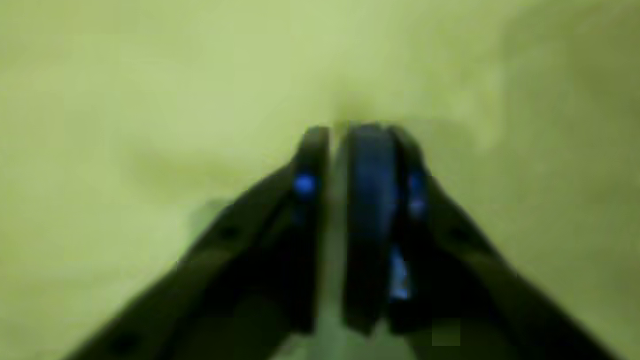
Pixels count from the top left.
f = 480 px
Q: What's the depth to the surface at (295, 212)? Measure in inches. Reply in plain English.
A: The camera is 3.6 inches from the surface at (295, 212).
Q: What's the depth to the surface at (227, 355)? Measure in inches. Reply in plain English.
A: The camera is 3.0 inches from the surface at (227, 355).
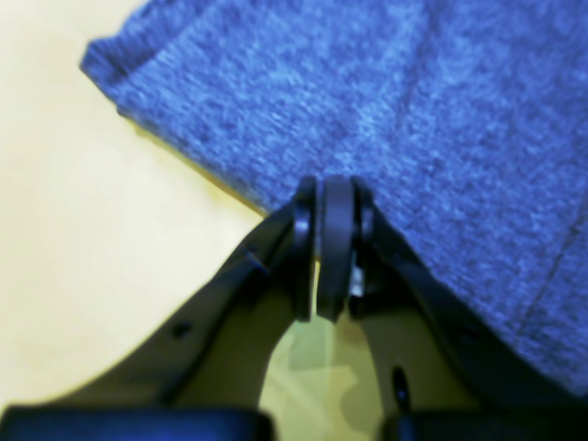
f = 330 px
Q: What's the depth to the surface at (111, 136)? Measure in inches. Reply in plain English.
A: The camera is 5.7 inches from the surface at (111, 136).
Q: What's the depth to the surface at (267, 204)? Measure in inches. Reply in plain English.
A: The camera is 5.3 inches from the surface at (267, 204).
